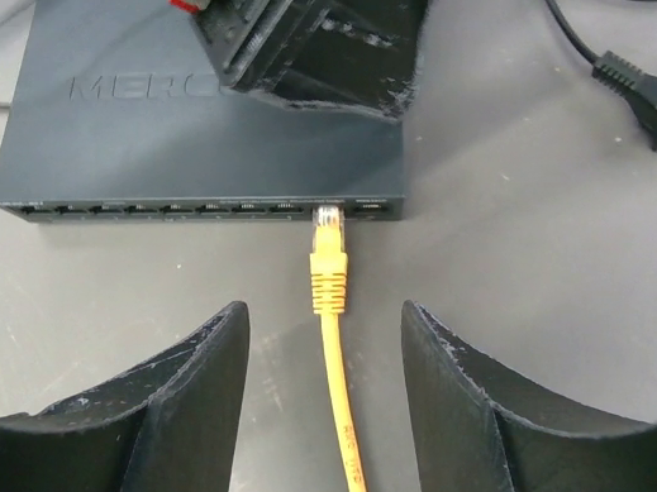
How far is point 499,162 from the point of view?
202 mm

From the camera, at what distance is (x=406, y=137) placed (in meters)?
0.210

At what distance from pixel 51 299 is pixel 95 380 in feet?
0.133

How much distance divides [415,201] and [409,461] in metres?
0.098

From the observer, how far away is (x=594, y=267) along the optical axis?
0.186 metres

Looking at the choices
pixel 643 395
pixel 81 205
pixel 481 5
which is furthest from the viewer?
pixel 481 5

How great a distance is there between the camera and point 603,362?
0.176 metres

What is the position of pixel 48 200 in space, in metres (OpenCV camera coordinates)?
(-0.108, -0.018, 0.192)

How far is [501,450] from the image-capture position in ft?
0.207

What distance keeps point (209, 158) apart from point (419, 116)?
0.090 m

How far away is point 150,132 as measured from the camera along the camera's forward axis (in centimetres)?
19.5

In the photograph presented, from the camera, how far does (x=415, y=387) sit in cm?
12.2

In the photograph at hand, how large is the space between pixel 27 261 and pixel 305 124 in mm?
133

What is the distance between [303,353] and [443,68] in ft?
0.449

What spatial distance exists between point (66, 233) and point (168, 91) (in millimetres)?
76

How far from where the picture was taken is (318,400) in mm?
183

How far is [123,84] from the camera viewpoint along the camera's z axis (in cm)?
20.2

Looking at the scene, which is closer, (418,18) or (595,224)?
(418,18)

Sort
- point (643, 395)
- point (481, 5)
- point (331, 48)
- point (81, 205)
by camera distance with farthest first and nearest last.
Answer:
1. point (481, 5)
2. point (81, 205)
3. point (643, 395)
4. point (331, 48)

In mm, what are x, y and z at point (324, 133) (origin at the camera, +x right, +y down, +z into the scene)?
(-1, -43, 188)

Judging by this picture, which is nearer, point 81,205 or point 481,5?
point 81,205

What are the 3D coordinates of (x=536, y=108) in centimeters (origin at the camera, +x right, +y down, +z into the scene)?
(8.8, -5.9, 20.8)

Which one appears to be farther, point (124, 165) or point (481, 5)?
point (481, 5)
